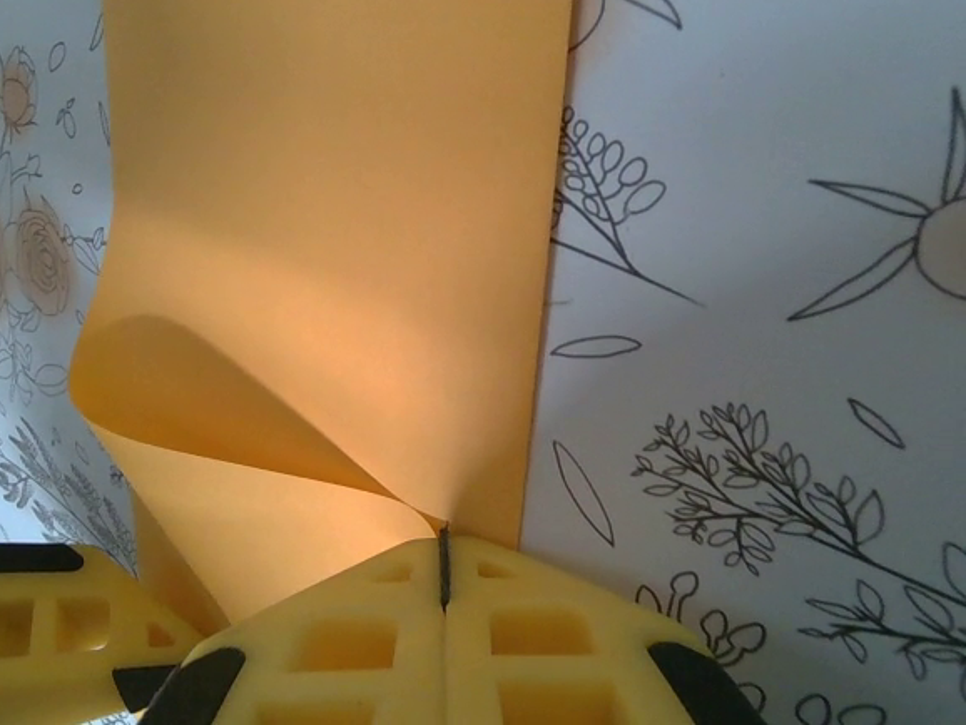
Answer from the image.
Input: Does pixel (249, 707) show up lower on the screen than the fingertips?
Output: yep
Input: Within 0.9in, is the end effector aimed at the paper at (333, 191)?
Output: nope
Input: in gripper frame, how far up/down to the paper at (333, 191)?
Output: up by 1.9in
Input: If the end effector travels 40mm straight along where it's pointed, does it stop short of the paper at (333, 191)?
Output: nope
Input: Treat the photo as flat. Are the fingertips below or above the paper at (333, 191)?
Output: below
